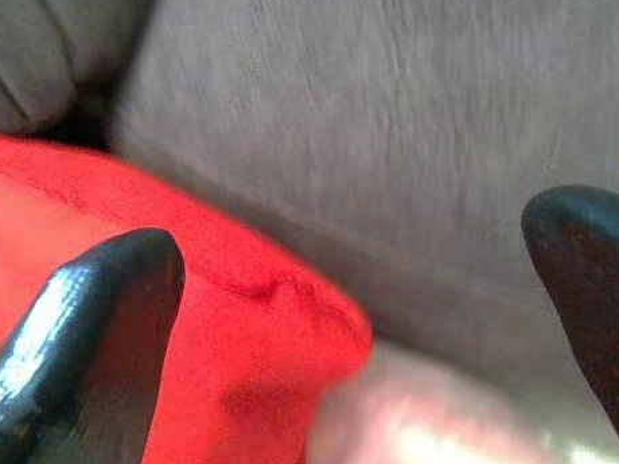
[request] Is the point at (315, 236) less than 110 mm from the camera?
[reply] no
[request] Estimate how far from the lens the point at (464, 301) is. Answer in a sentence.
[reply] The depth is 165 mm.
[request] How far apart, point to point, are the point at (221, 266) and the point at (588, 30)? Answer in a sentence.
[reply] They're about 123 mm apart.
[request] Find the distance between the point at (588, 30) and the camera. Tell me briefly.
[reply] Somewhere near 141 mm.
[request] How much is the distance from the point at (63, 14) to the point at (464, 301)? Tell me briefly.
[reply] Somewhere around 176 mm.
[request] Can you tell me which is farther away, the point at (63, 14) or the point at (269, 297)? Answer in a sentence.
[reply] It would be the point at (63, 14).
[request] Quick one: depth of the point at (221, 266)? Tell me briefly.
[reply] Maybe 176 mm.
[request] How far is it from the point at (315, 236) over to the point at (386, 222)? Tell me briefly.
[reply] About 26 mm.
